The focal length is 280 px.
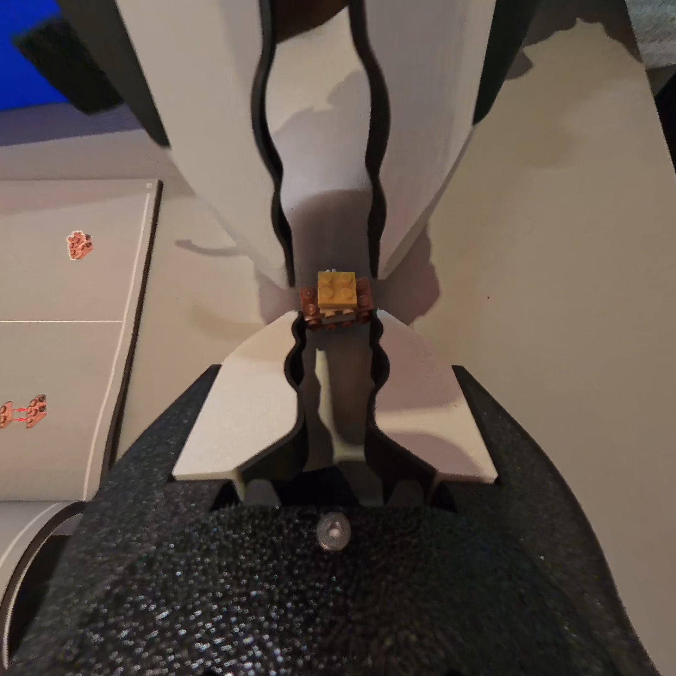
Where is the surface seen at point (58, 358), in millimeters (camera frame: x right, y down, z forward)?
(-149, 11, 151)

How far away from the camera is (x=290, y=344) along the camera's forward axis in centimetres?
10.2

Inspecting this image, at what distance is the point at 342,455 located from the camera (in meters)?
0.141

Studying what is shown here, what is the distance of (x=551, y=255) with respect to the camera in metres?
0.166

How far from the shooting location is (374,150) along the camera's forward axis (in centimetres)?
8.0

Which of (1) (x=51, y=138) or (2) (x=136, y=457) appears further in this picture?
(1) (x=51, y=138)

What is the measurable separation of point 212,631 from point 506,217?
212 millimetres

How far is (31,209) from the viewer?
0.175 meters

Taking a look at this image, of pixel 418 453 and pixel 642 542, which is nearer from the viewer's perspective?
pixel 418 453

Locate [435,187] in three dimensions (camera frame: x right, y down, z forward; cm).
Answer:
(2.8, -4.4, 8.2)

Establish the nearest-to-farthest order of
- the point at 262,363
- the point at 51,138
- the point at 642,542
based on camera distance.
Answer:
the point at 262,363 → the point at 642,542 → the point at 51,138

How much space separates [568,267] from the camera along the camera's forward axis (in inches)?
6.44

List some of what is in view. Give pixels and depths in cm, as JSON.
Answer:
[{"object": "bright metal screw", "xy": [333, 531], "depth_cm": 5.1}]

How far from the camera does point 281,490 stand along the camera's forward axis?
136 millimetres

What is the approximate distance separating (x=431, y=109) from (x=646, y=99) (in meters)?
0.246

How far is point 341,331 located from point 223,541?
0.117m

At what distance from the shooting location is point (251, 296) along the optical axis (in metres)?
0.162

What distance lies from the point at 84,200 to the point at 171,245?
0.211ft
